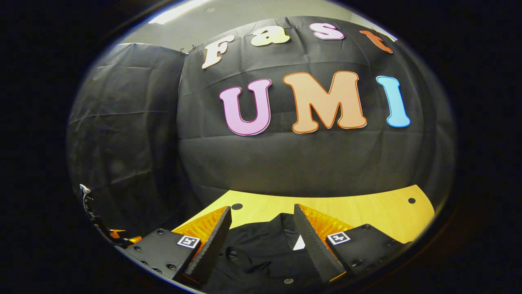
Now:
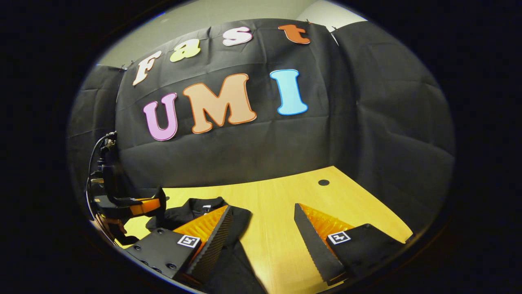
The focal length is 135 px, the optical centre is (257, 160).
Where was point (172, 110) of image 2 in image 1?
[265, 99]
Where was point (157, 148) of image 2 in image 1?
[234, 144]
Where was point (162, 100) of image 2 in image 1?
[249, 86]
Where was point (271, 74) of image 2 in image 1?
[377, 79]
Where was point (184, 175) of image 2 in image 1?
[269, 180]
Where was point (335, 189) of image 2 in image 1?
[419, 207]
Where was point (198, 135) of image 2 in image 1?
[297, 135]
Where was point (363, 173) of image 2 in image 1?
[426, 195]
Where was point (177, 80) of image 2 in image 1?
[268, 65]
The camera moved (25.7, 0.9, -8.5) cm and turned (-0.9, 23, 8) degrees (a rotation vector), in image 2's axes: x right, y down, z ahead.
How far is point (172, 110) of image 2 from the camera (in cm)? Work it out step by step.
Same point in image 1: (265, 99)
Lens distortion: too large to triangulate
Estimated depth ≈ 61.4 cm
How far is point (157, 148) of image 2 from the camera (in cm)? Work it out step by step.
Same point in image 1: (234, 144)
Lens distortion: too large to triangulate
Estimated depth ≈ 68.3 cm
